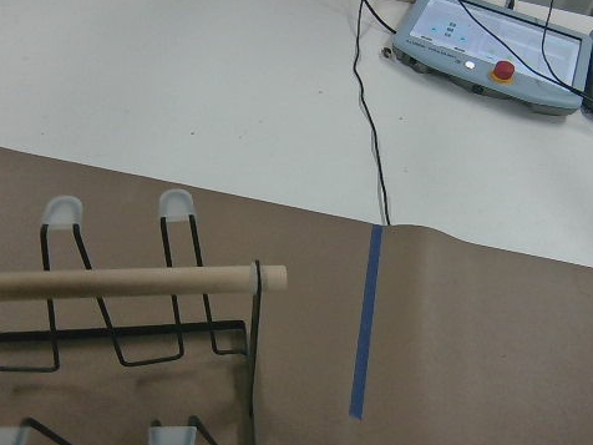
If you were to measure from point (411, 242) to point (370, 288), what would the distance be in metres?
0.069

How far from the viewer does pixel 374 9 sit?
99.9 centimetres

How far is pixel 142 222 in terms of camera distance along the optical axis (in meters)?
0.531

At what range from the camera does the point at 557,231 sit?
2.370 feet

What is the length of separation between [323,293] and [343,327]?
3.6 cm

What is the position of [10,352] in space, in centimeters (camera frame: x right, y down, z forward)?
(-21.3, 9.7, 44.2)

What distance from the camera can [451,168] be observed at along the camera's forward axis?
30.44 inches

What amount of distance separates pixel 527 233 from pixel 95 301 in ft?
1.684

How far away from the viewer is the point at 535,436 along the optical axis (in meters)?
0.440

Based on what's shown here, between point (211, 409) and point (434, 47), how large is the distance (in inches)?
26.53

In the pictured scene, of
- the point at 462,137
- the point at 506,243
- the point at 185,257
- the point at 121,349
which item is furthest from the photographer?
the point at 462,137

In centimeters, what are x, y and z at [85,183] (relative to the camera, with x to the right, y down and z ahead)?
(-19.6, -3.6, 55.1)

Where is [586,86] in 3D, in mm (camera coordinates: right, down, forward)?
(453, -213, 888)

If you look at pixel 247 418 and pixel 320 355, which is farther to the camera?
pixel 320 355

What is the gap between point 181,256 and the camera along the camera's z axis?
20.18 inches

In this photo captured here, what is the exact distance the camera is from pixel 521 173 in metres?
0.781

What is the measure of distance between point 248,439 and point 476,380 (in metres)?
0.191

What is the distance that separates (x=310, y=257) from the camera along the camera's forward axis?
1.726 ft

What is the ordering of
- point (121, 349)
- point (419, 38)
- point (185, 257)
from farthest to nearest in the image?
point (419, 38) > point (185, 257) > point (121, 349)

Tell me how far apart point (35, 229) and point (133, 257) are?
0.292 ft

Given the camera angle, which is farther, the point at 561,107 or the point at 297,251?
the point at 561,107

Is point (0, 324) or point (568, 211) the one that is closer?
point (0, 324)

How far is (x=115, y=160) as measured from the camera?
716 mm
